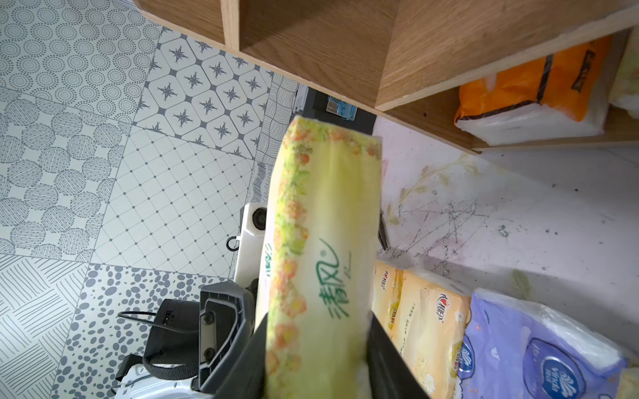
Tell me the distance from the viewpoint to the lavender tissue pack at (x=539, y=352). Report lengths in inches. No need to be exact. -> 7 in
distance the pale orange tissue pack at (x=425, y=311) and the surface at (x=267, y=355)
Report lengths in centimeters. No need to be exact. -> 26 cm
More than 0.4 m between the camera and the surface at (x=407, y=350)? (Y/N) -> N
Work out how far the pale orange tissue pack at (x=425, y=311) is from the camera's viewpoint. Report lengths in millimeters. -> 271 mm
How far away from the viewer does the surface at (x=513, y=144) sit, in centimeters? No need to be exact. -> 25 cm
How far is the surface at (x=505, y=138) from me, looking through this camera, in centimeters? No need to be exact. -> 24 cm
